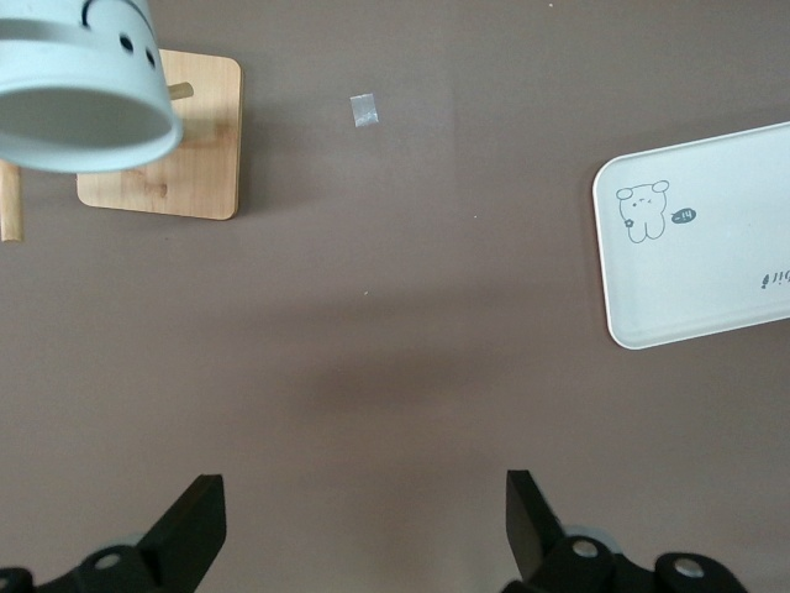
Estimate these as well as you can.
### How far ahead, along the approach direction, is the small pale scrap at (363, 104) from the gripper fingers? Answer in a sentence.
The remaining forward travel before the fingers are even with the small pale scrap at (363, 104) is 13.8 inches.

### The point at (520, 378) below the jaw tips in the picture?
No.

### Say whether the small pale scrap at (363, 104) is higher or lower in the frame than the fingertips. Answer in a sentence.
The small pale scrap at (363, 104) is higher in the frame.

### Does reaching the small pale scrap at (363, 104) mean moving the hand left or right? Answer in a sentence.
For alignment with the small pale scrap at (363, 104), the direction of travel is left.

